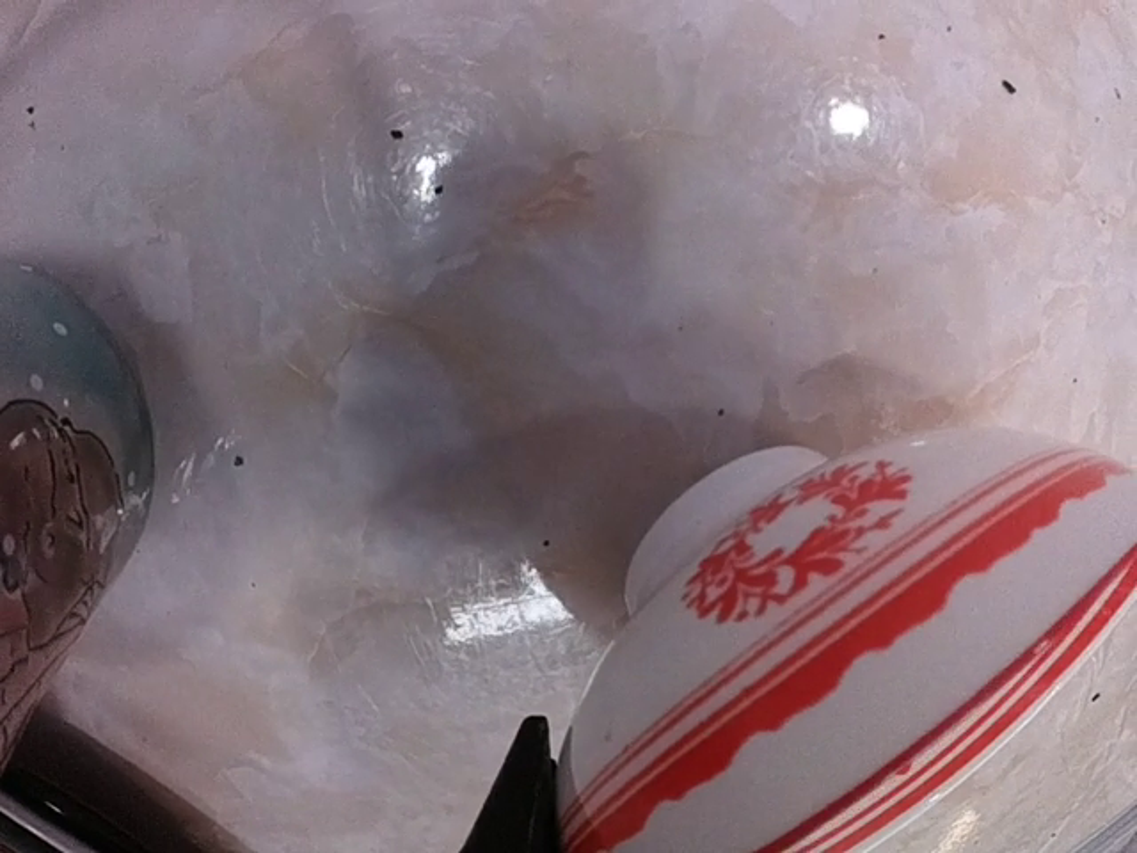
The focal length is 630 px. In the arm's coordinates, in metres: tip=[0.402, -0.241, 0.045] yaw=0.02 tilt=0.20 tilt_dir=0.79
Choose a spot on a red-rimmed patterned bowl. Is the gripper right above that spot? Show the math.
Red-rimmed patterned bowl: at (846, 631)
Where the gripper would land: (551, 617)
Offset right in the image ≈ 0.023 m
Offset up in the image ≈ 0.041 m, ignoring height (the point only appears below the landing spot because of the viewpoint)
Image right, in the arm's axes = (cos(yaw), sin(yaw)) = (cos(0.02), sin(0.02)) = (1.000, 0.020)
Image up, in the arm's axes = (-sin(yaw), cos(yaw)) = (-0.020, 1.000)
Move = offset right × image right + offset up × image up = 0.023 × (1.000, 0.020) + 0.041 × (-0.020, 1.000) = (0.022, 0.041) m
Target = tip + move = (0.402, -0.241) + (0.022, 0.041) = (0.424, -0.200) m
Distance to move = √(0.022² + 0.041²) = 0.047 m
Lined up (within 0.02 m)? 0.047 ≥ 0.02, so no
